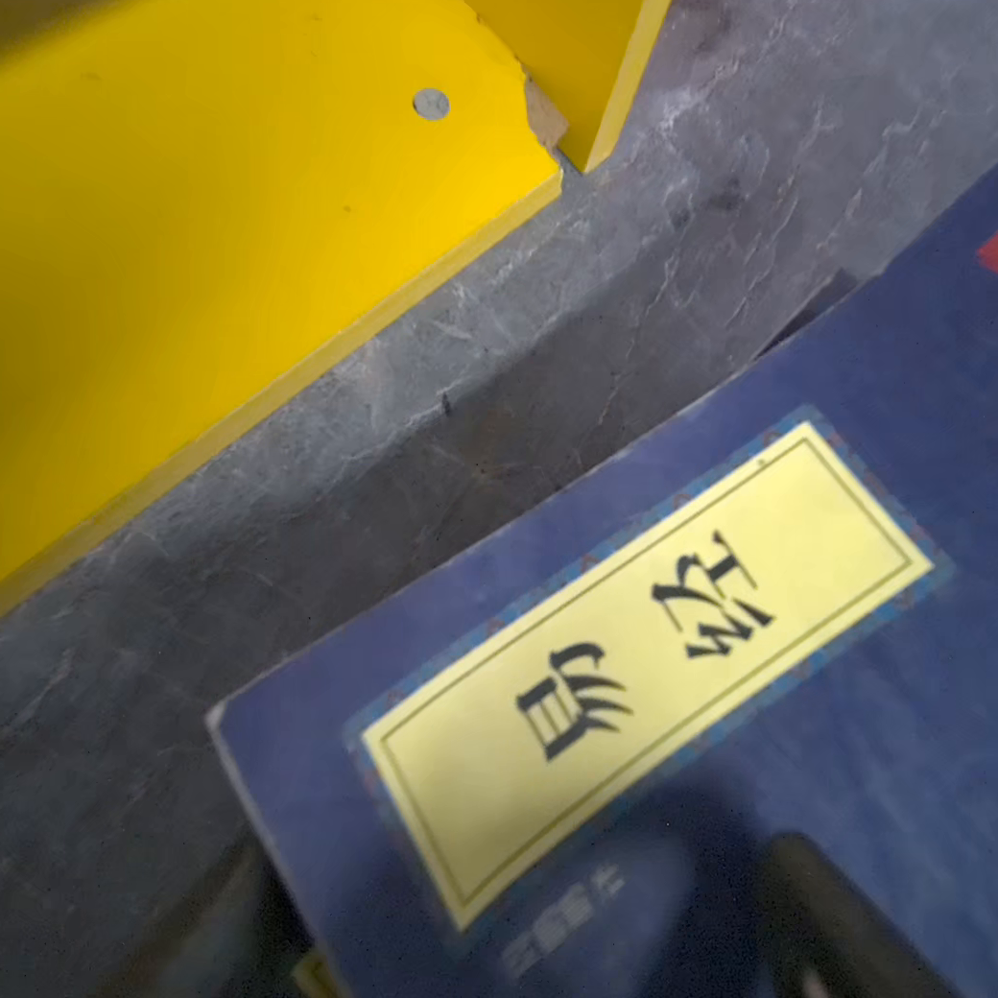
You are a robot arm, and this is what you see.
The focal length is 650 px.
Input: Estimate depth: the yellow title label seen at (767, 567). (in millimeters)
Output: 106 mm
Input: How long does the yellow title label seen at (767, 567) measure from end to end? (in millimeters)
Output: 89 mm
